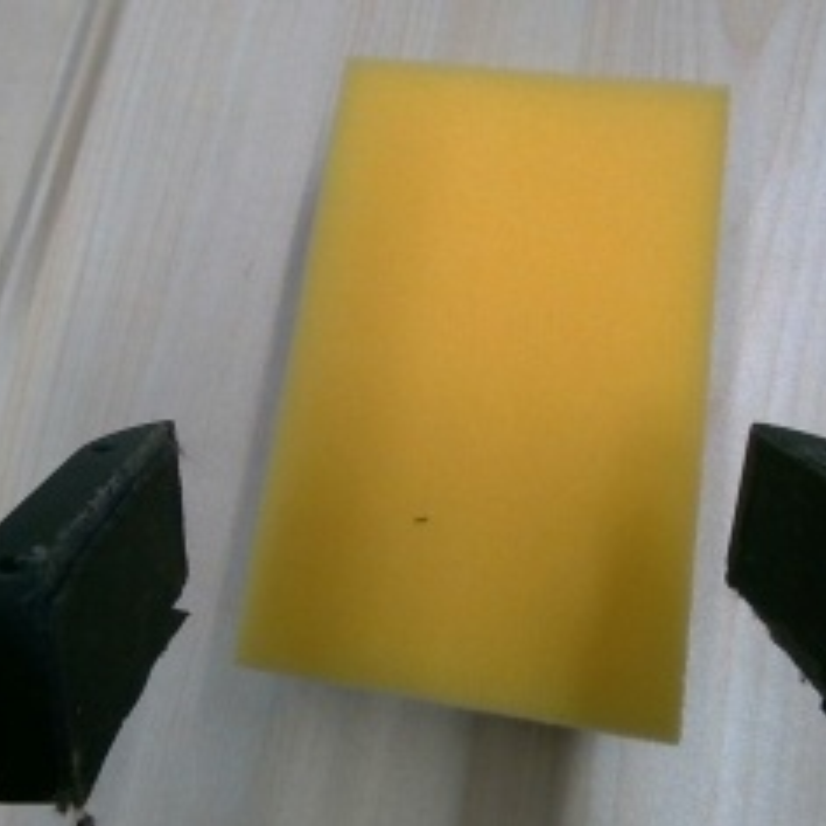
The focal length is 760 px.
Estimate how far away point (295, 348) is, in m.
0.129
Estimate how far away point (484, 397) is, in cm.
12.4
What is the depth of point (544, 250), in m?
0.129
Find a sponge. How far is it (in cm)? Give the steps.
Position in the image: (509, 390)
Edge pixels: (458, 706), (509, 71)
Size in the image = √((509 − 458)² + (706 − 71)²) = 637 px
True size ≈ 10.9 cm
Depth = focal length × true size ÷ size in the image = 760 × 10.9 ÷ 637 = 13.0 cm
